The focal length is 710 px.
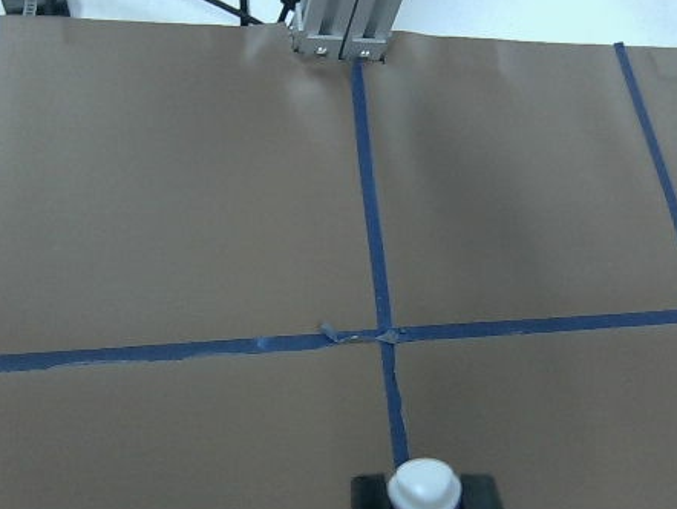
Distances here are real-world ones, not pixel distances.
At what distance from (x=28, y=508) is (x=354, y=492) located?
29.1 cm

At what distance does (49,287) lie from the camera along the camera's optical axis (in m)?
0.42

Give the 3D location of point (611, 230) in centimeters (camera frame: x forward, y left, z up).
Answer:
(51.7, -20.2, 1.8)

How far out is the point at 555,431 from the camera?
44.6cm

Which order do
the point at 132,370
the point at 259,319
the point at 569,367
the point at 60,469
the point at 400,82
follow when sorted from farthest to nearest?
1. the point at 400,82
2. the point at 569,367
3. the point at 259,319
4. the point at 132,370
5. the point at 60,469

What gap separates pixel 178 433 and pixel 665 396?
319 millimetres

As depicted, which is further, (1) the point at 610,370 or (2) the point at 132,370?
(1) the point at 610,370

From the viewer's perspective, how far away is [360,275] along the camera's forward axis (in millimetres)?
463

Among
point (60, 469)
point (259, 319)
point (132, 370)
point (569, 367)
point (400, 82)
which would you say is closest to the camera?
point (60, 469)

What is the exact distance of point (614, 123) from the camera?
559mm

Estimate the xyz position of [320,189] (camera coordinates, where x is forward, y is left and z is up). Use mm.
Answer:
(482, 12, 44)

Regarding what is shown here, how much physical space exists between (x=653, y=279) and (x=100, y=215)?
0.38 m

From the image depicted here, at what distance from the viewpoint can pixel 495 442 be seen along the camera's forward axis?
43.5 cm

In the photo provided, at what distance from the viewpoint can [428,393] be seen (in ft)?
1.44

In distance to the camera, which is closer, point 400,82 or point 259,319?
point 259,319

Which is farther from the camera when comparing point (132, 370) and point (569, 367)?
point (569, 367)

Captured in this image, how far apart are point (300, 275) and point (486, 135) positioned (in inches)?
7.25

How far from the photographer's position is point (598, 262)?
503mm

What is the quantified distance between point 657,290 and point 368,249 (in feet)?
0.71

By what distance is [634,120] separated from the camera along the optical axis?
564 mm

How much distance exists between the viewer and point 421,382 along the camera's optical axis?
0.44 m

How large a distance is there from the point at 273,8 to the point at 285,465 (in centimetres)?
39.4

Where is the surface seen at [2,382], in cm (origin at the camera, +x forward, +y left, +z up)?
(39.5, 18.3, -7.0)
